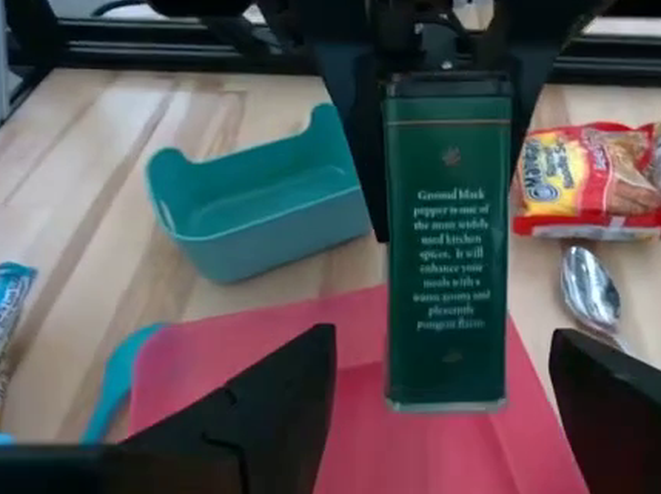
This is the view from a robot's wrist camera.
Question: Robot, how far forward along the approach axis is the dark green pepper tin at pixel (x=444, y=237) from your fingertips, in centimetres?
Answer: 2.0

